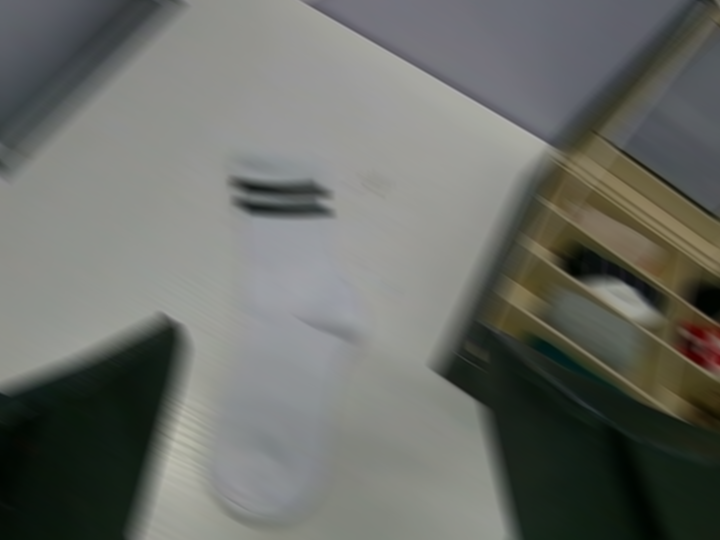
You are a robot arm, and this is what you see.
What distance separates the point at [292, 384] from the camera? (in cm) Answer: About 37.3 cm
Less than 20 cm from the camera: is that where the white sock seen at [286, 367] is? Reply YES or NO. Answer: NO
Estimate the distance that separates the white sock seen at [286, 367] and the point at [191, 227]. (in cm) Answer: About 13.2 cm
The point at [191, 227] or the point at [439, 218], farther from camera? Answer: The point at [439, 218]
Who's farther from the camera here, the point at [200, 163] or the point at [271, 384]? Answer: The point at [200, 163]
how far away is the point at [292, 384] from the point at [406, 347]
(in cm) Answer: About 10.0 cm
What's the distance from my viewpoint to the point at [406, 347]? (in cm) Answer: About 42.1 cm
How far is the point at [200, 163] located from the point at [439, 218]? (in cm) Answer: About 21.7 cm
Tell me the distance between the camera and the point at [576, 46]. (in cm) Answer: About 49.1 cm
